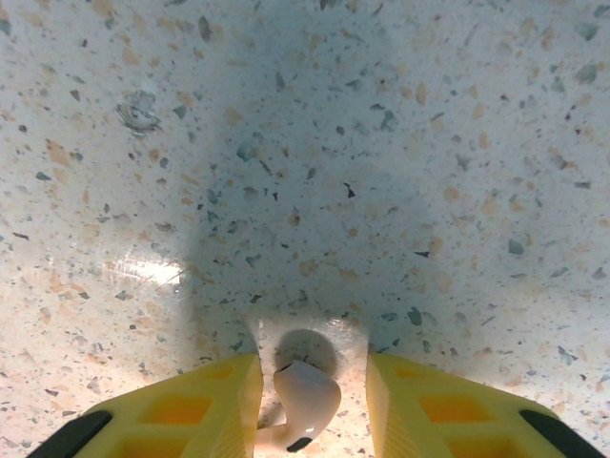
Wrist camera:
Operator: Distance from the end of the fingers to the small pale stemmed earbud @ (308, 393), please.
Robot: 8 millimetres
